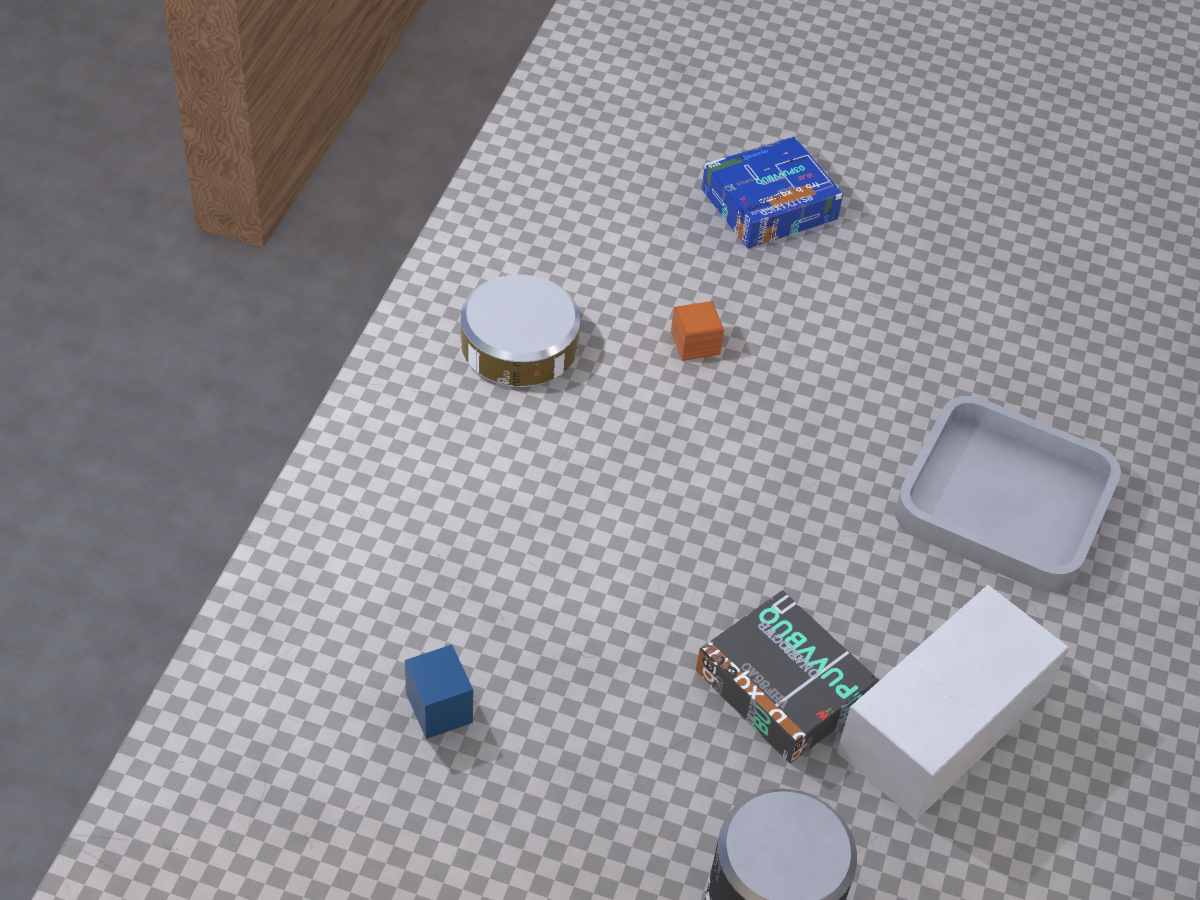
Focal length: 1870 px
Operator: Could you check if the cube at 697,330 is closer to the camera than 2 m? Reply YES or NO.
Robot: YES
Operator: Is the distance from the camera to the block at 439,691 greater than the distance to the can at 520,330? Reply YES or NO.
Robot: NO
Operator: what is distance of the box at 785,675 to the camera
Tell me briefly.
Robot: Looks like 1.15 m.
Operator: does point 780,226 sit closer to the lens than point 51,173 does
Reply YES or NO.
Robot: YES
